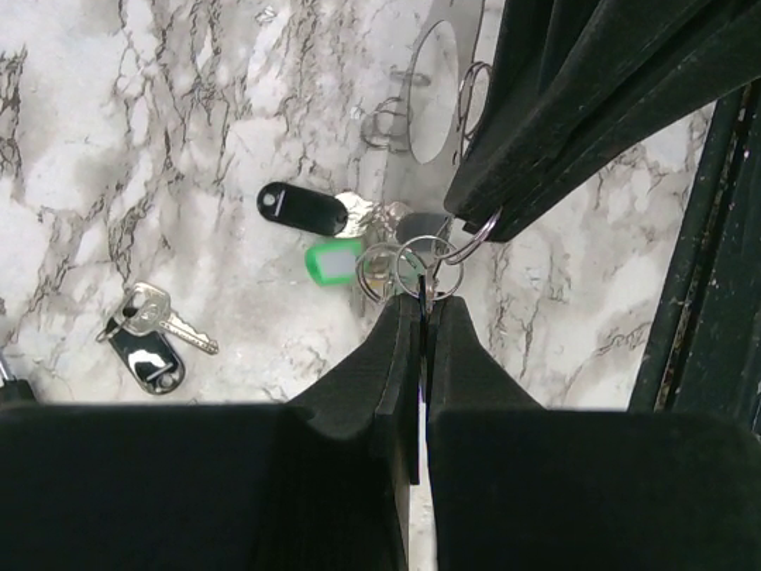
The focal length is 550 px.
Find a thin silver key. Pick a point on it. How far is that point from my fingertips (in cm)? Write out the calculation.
Where the fingertips would meet: pixel (430, 309), depth ≈ 14.9 cm
Thin silver key: pixel (148, 303), depth ≈ 28.2 cm
Forward = object depth − fingertip depth = 28.2 − 14.9 = 13.3 cm
Right of the fingertips ≈ -15.1 cm
Down from the fingertips ≈ 1.4 cm
Straight-line distance = √(forward² + right² + down²) = √(13.3² + (-15.1)² + 1.4²) = 20.2 cm
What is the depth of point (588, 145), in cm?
11.9
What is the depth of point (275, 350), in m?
0.299
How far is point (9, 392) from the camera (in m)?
0.259
